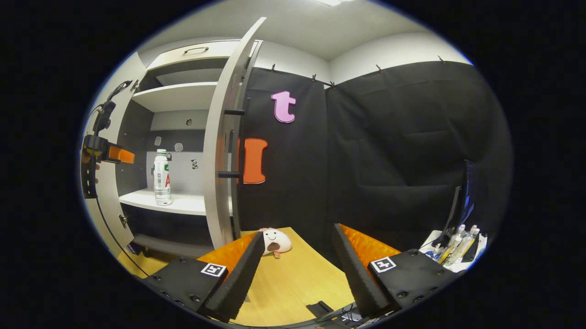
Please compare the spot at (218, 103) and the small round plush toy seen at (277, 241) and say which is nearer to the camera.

spot at (218, 103)

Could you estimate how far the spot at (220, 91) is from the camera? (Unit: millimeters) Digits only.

151

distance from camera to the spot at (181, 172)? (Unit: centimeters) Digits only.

56.5

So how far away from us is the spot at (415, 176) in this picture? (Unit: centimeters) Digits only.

60.3

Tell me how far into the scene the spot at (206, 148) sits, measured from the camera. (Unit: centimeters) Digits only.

15.1

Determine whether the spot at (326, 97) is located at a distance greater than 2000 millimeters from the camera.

No.

